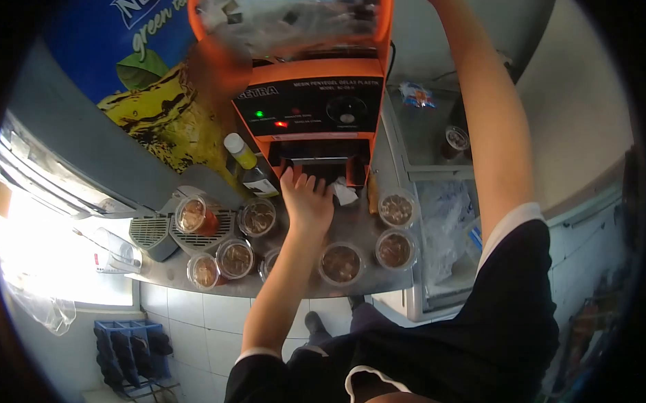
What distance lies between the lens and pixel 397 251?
420 millimetres

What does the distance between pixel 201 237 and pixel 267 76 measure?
43.6 cm

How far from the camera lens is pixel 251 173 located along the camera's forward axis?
41.2 cm

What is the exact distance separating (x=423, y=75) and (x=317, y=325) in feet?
4.689

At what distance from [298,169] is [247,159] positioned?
19.5 centimetres

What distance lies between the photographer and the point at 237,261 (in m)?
0.440

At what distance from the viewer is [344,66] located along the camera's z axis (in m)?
0.216

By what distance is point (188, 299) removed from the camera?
124.0cm

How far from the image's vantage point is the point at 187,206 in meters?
0.417

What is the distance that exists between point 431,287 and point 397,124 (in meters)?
0.548

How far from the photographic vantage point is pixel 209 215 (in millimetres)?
428

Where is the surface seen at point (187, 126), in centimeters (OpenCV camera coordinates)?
(-19.3, -10.7, 24.1)

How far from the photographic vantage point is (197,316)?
3.982ft

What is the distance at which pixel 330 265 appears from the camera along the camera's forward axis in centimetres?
41.0

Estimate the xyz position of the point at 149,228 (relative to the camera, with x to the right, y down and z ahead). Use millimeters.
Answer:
(-552, 87, 500)

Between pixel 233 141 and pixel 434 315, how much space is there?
642 mm

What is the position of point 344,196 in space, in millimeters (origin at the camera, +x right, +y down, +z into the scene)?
(55, -14, 536)
